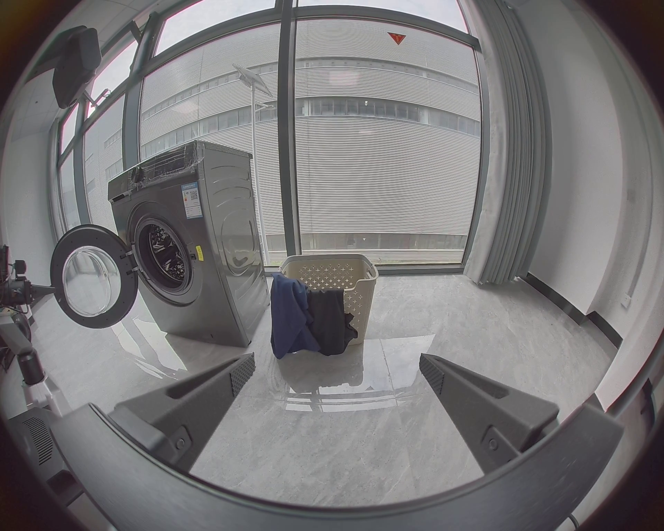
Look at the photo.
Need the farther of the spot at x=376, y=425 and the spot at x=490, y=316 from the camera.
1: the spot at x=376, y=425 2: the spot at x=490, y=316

2

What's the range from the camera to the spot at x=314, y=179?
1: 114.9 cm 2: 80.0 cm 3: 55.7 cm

1

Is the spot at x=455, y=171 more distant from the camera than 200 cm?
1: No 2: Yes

1

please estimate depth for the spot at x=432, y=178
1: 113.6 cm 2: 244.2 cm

1

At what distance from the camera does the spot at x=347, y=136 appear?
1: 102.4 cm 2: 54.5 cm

1

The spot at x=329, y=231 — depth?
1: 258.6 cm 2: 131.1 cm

2

